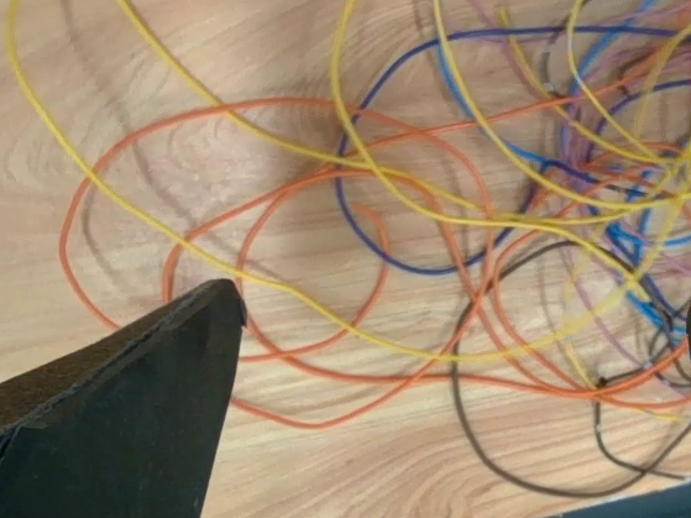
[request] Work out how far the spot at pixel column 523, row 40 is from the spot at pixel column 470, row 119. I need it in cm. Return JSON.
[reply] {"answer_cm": 3}
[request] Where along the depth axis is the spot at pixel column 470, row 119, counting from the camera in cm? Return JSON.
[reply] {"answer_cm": 27}
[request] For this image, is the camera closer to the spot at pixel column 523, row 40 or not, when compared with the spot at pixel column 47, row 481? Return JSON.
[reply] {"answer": false}
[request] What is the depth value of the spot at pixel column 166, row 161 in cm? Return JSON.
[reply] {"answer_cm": 28}
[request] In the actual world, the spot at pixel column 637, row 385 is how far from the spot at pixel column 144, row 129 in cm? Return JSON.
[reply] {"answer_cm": 20}
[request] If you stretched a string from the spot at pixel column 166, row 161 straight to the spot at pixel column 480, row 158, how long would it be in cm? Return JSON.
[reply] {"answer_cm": 11}
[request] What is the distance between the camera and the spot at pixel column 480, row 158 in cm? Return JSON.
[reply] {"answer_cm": 28}
